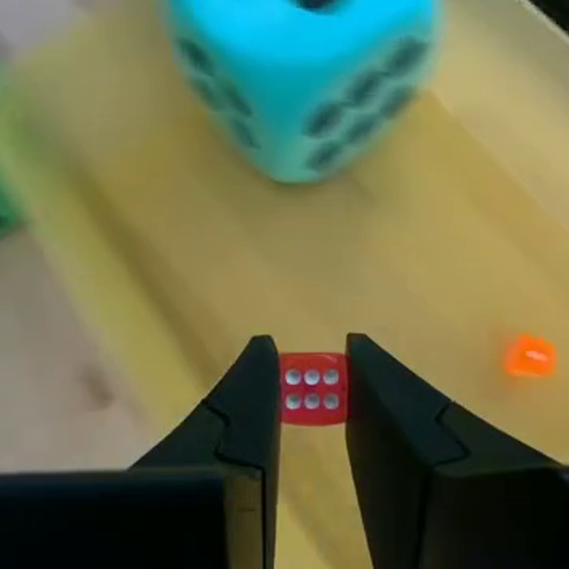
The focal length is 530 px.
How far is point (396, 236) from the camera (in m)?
0.237
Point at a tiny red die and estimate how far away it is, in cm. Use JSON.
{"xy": [311, 390], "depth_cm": 10.3}
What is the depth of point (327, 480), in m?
0.214
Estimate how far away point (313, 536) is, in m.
0.210
